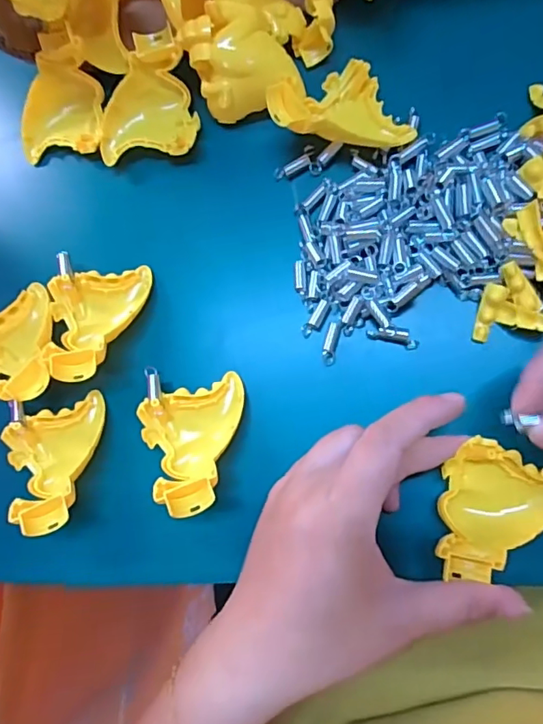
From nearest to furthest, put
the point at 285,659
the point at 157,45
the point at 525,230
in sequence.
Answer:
the point at 285,659 < the point at 525,230 < the point at 157,45

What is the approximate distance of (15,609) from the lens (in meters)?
0.369

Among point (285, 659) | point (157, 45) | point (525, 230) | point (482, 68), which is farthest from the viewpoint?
point (482, 68)

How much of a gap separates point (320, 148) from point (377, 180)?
40mm

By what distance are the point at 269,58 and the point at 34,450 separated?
260mm

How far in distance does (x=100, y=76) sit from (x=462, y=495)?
0.320 meters

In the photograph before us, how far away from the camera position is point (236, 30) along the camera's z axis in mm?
276

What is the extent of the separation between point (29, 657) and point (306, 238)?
0.359m

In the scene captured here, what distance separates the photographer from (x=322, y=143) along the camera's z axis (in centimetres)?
29.4

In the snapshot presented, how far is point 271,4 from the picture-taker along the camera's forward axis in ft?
0.940

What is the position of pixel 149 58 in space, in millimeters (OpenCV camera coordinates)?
(-70, -173, 295)

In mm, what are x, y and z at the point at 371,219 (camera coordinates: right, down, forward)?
(53, -76, 276)

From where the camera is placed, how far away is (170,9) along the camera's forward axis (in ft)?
0.904

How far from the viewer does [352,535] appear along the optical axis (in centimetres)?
21.3

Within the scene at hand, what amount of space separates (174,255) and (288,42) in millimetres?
141

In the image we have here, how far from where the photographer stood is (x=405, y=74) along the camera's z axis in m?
0.324

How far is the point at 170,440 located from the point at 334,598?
125mm

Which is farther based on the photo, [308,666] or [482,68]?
[482,68]

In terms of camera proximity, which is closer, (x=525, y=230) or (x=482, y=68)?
(x=525, y=230)

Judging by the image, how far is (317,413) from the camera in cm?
28.8

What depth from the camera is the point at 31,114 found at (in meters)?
0.319

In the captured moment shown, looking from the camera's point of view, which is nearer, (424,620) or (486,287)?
(424,620)

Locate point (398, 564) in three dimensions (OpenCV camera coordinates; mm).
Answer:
(65, 104, 266)
